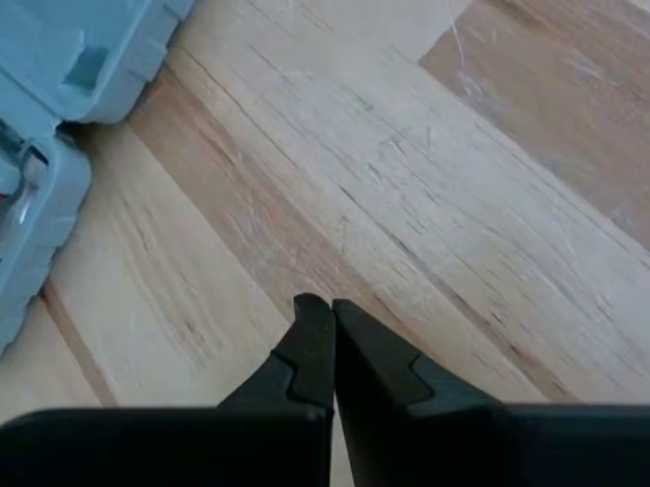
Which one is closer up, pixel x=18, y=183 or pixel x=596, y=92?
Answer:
pixel x=596, y=92
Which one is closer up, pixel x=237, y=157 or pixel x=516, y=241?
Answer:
pixel x=516, y=241
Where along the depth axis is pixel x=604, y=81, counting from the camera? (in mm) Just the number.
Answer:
120
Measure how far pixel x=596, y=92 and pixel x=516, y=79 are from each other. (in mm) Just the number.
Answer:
20
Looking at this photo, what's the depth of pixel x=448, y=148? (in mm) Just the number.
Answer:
133
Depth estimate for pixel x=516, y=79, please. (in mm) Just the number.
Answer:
127
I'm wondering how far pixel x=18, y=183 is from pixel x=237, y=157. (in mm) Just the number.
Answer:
82
